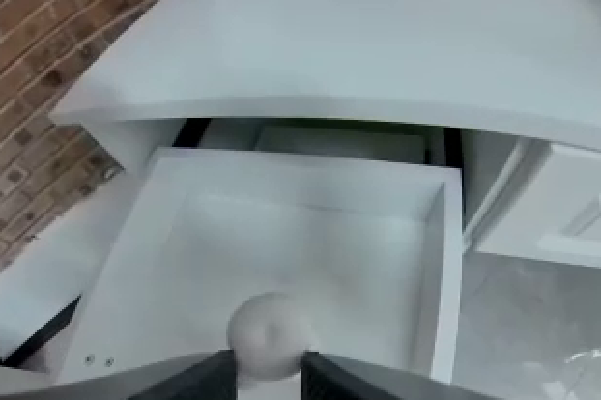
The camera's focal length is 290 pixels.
- the small white ball aperture needed: 33 millimeters
- far object the open white desk drawer vs the small white ball: the open white desk drawer
- distance between the open white desk drawer at pixel (443, 271) and the small white ball at pixel (269, 335): 158 millimeters
